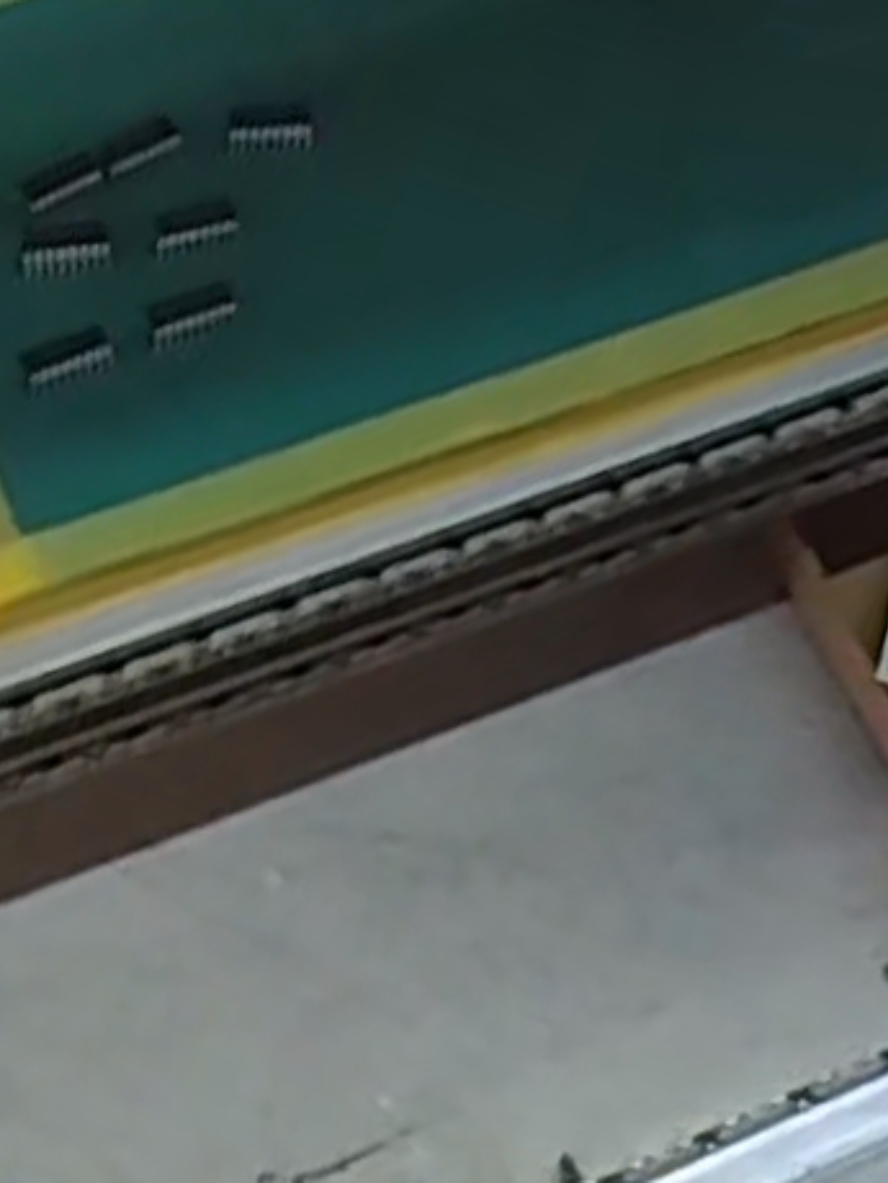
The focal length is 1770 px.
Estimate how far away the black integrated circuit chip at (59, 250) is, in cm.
38.7
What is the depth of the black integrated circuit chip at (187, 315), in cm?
37.9
